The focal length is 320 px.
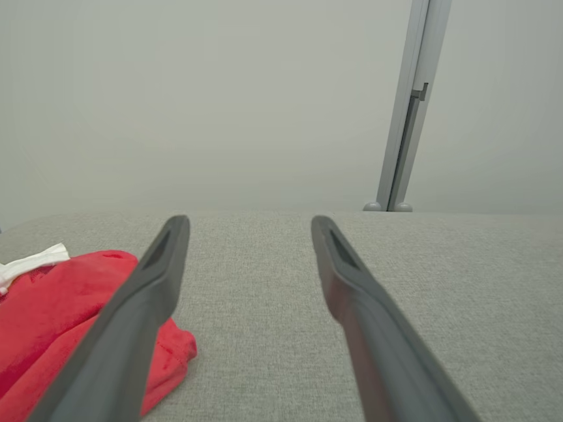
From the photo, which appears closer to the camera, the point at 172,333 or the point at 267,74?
the point at 172,333

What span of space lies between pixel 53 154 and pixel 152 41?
13.59 inches

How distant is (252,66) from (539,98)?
0.565 m

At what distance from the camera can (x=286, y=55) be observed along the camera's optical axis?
593 millimetres

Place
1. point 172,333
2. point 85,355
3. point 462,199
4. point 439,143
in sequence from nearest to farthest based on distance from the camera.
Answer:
point 85,355
point 172,333
point 439,143
point 462,199

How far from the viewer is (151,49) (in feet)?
1.905

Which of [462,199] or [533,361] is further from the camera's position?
[462,199]

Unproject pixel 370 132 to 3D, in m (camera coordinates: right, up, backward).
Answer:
(0.183, 0.162, -0.665)

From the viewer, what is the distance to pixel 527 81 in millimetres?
624

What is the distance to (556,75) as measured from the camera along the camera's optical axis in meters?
0.618

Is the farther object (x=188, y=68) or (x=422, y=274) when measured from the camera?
(x=188, y=68)

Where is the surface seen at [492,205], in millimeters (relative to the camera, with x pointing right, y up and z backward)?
(479, 13, -749)

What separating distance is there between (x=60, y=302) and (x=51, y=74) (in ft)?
1.995

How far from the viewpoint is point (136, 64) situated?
59.3cm

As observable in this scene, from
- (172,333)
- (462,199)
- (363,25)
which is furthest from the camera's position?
(462,199)

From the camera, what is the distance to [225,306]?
0.265 metres

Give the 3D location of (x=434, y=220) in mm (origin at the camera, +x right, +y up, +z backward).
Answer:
(198, -12, -427)

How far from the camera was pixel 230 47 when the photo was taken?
1.914 feet

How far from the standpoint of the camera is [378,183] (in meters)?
0.720

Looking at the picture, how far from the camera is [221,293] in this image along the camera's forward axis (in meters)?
0.278

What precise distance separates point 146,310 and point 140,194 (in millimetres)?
718

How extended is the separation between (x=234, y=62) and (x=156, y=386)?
1.850 feet

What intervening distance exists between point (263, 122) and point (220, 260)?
0.403 metres
